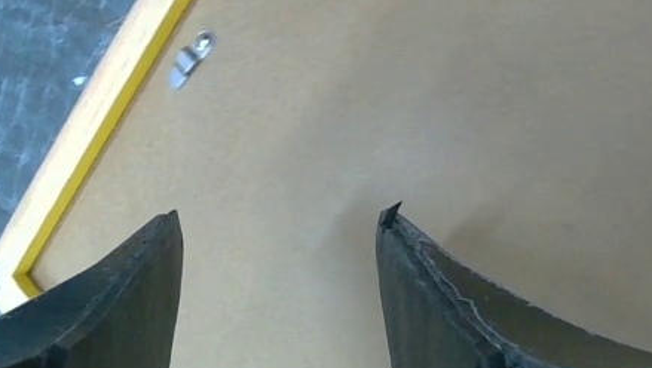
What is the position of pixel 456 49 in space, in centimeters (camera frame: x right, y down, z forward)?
(3.6, -3.7, 17.9)

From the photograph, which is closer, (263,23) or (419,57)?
(419,57)

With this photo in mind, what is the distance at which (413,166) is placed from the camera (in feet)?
0.598

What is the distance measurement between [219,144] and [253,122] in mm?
15

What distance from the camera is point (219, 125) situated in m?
0.209

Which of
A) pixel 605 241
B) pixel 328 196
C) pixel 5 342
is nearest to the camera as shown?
pixel 5 342

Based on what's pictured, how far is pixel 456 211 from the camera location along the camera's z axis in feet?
0.583

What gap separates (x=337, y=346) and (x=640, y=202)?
9.0 cm

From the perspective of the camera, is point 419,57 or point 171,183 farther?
point 171,183

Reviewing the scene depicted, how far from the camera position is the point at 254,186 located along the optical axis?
20.3 cm

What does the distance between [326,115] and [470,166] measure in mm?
45

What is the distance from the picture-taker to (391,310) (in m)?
0.134

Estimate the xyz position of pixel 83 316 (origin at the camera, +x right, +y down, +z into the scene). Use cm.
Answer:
(-3.2, 1.8, 8.5)

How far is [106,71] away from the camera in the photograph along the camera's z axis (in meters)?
0.220

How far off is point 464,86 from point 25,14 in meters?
0.195

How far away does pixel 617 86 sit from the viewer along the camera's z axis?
6.54 inches

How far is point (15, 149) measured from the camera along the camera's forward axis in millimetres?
266

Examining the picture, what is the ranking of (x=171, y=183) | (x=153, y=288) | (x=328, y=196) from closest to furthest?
(x=153, y=288) → (x=328, y=196) → (x=171, y=183)

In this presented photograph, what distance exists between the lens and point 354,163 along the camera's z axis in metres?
0.189

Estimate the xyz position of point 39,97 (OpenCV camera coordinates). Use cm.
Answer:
(-12.1, -3.7, 26.1)

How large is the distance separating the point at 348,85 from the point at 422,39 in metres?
0.025

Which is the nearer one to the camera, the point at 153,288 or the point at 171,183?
the point at 153,288
